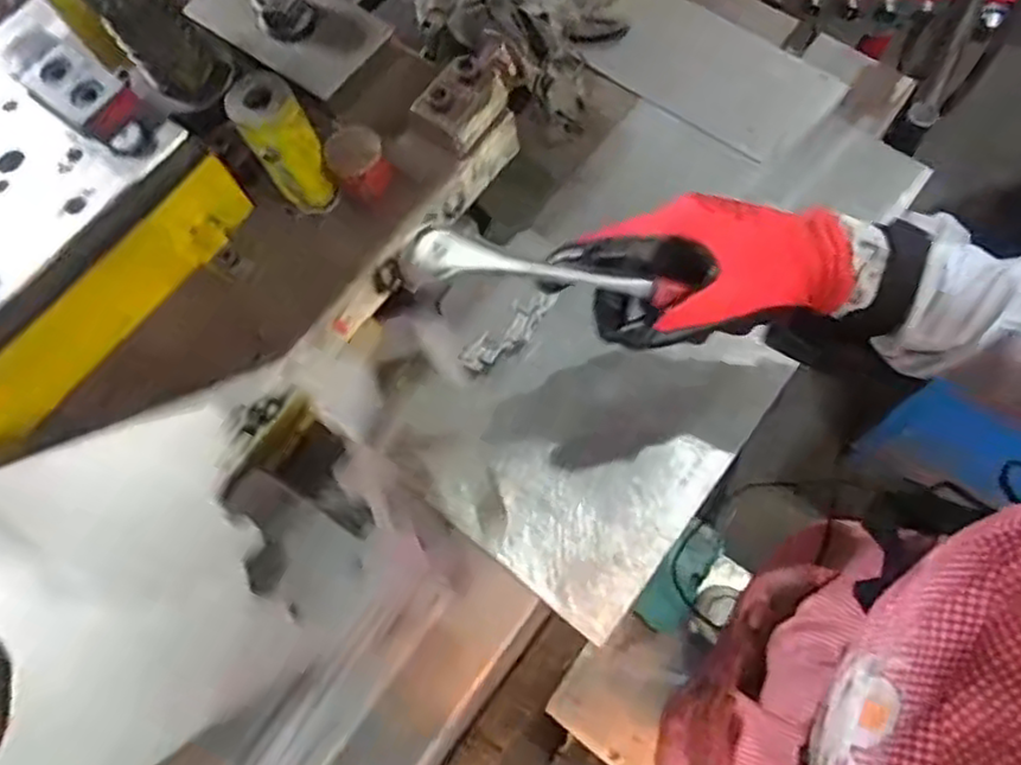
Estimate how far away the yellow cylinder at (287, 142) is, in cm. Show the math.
Endpoints: (241, 77), (329, 209)
Actual size ≈ 10.4 cm
Size in the image = √((329 − 241)² + (209 − 77)²) = 159 px
Focal length ≈ 750 px
Depth = focal length × actual size ÷ size in the image = 750 × 10.4 ÷ 159 = 49.1 cm
